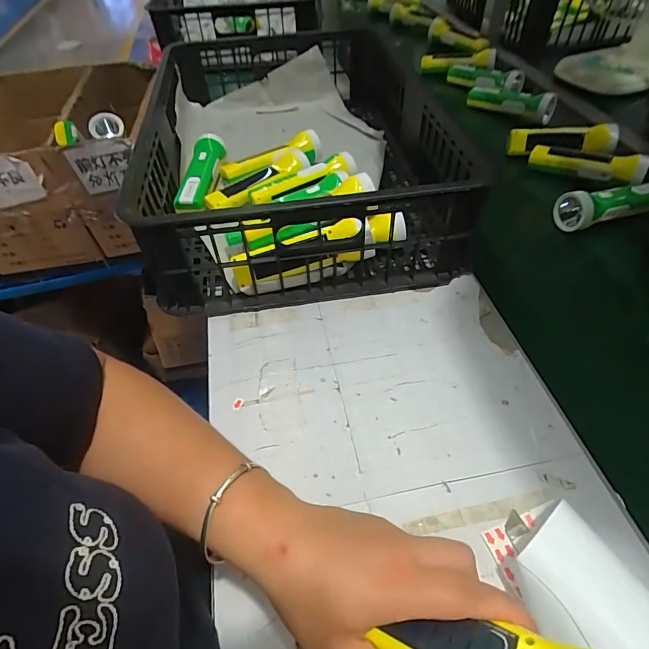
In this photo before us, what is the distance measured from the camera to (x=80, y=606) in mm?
162

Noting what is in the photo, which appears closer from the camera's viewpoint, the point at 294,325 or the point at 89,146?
the point at 294,325

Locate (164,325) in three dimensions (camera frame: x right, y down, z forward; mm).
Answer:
(-376, 4, 992)

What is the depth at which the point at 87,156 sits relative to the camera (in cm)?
71.2

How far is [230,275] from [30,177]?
1.569 ft

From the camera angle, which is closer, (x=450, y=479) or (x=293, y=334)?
(x=450, y=479)

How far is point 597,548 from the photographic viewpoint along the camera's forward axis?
29.0cm

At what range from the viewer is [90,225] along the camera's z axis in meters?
0.805

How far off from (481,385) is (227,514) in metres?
0.284

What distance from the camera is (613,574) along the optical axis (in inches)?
11.01

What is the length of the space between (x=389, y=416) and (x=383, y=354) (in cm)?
7.4

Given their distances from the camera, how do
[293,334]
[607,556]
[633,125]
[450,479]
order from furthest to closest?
[633,125]
[293,334]
[450,479]
[607,556]

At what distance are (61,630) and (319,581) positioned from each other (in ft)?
0.383

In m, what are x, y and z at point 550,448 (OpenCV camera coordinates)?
(0.204, 0.112, 0.375)

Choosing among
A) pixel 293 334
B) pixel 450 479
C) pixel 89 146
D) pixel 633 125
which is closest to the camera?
pixel 450 479

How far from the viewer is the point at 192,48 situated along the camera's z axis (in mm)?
762

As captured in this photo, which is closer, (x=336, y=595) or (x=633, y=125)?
(x=336, y=595)

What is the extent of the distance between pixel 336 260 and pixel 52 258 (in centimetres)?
66.4

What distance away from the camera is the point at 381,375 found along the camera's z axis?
434 mm

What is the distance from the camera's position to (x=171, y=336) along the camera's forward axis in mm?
1011

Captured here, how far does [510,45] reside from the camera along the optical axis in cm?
92.2

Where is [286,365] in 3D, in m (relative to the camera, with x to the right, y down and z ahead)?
(-0.041, 0.044, 0.450)

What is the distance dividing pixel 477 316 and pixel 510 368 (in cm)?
7.3
